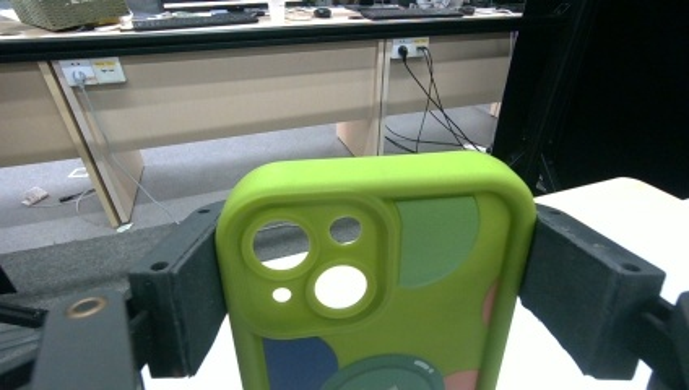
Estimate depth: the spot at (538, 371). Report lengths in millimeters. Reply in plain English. The spot at (538, 371) sits 285 millimeters from the camera.
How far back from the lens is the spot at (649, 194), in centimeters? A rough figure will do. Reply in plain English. The range from the camera to the spot at (649, 194) is 53 centimeters.
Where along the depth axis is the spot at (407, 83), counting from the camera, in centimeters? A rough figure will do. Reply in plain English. The spot at (407, 83) lies at roughly 162 centimeters from the camera.
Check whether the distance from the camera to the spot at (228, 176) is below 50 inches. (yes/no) No.
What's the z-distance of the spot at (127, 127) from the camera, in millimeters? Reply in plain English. The camera is separated from the spot at (127, 127) by 1387 millimeters.
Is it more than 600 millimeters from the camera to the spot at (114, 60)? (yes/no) Yes.
